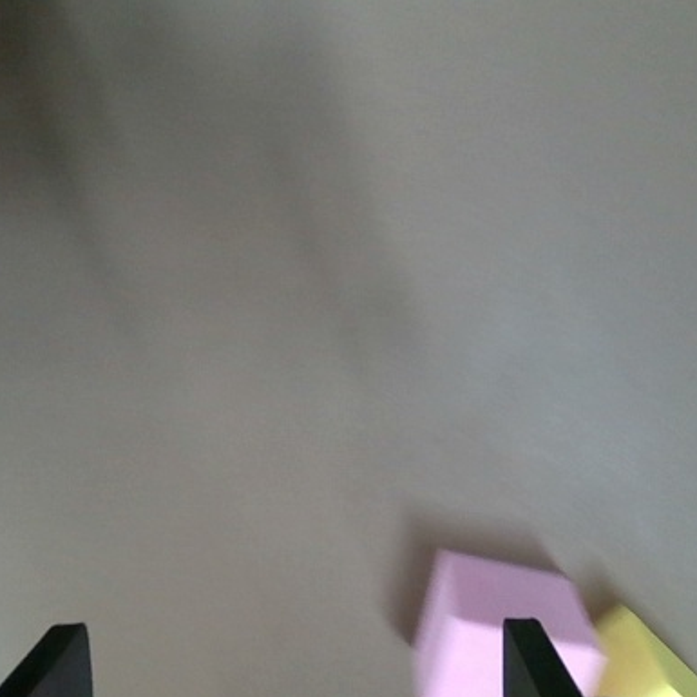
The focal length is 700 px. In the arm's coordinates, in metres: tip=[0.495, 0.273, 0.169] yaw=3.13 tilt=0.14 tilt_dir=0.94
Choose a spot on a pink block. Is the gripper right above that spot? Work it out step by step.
Pink block: pixel (477, 592)
Where the gripper would land: (345, 421)
Gap right in the image ≈ 0.060 m
Gap up in the image ≈ -0.069 m
Image right, in the arm's axes = (cos(yaw), sin(yaw)) = (cos(3.13), sin(3.13)) = (-1.000, 0.012)
Image up, in the arm's axes = (-sin(yaw), cos(yaw)) = (-0.012, -1.000)
Move = gap right · image right + gap up · image up = 0.060 · (-1.000, 0.012) + (-0.069) · (-0.012, -1.000) = (-0.059, 0.070) m
Target = tip + move = (0.495, 0.273) + (-0.059, 0.070) = (0.436, 0.343) m
Length of the move = √((-0.059)² + 0.070²) = 0.092 m
Lined up (within 0.02 m)? 0.092 ≥ 0.02, so no
